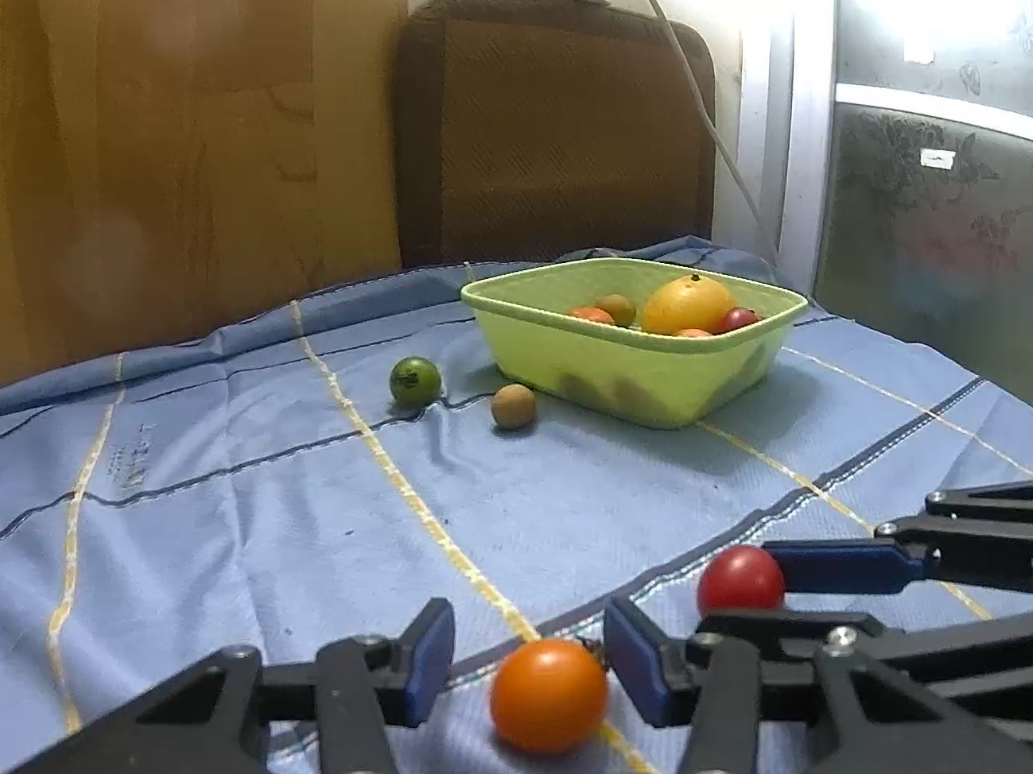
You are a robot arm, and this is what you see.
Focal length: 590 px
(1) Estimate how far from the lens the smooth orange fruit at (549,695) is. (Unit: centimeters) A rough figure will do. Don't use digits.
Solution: twelve centimetres
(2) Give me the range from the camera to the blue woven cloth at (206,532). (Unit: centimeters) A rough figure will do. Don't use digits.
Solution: twenty-one centimetres
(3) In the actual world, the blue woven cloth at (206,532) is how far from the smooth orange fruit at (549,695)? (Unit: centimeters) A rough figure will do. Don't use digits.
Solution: seventeen centimetres
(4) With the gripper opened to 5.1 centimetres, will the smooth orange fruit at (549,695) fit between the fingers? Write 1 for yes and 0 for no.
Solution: 1
